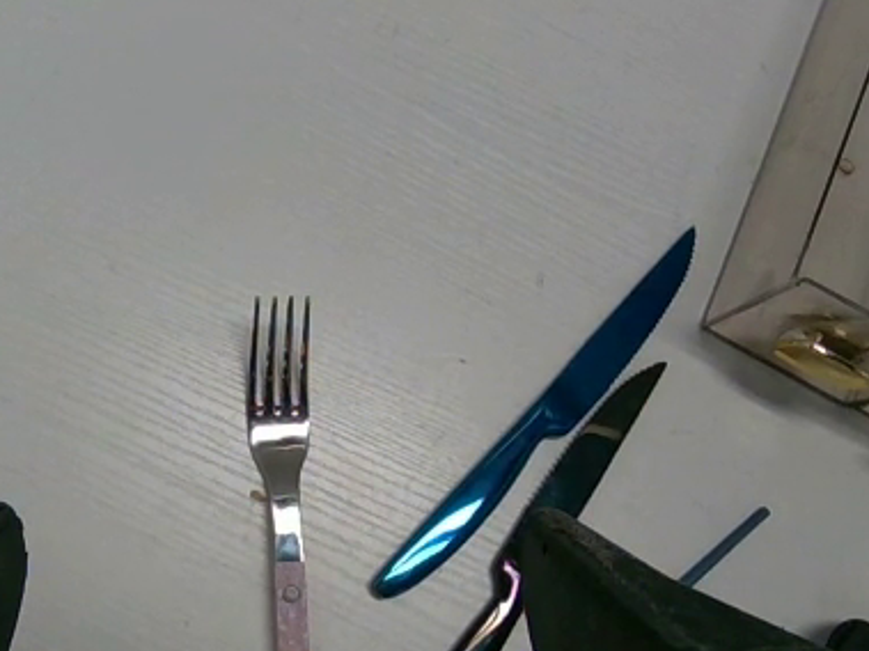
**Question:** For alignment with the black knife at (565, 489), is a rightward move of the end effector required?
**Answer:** Yep

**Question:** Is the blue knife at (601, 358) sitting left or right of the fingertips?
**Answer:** Right

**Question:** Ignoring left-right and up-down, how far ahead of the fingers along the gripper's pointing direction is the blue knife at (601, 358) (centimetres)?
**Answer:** Approx. 18.2 cm

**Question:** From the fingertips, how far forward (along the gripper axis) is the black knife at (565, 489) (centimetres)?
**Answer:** Approx. 13.1 cm

